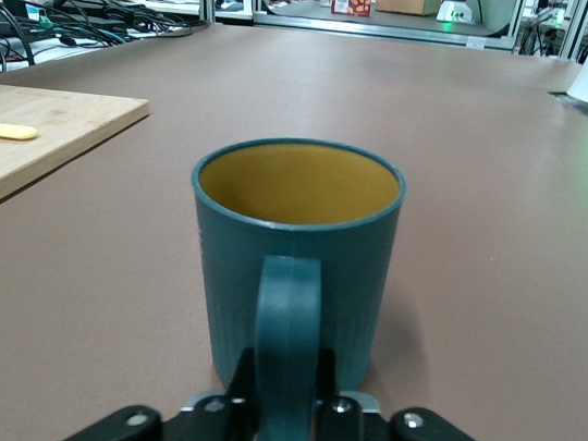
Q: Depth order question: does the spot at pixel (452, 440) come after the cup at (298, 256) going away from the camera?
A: no
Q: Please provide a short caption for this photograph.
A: Robot gripper at a mug's handle
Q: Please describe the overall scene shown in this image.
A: A blue-teal mug with a yellow interior stands on a brown tabletop, with its handle facing the camera and a black gripper at the bottom edge of the view. Part of a light wooden board is visible on the left. Tangled cables, metal framing and assorted items appear in the background.
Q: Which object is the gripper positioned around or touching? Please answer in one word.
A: Mug
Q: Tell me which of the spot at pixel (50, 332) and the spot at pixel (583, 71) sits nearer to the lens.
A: the spot at pixel (50, 332)
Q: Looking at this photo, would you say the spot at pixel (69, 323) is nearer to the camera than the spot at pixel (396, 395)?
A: no
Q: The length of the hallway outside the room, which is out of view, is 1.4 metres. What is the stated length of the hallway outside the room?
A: The stated length of the hallway is 1.4 metres.
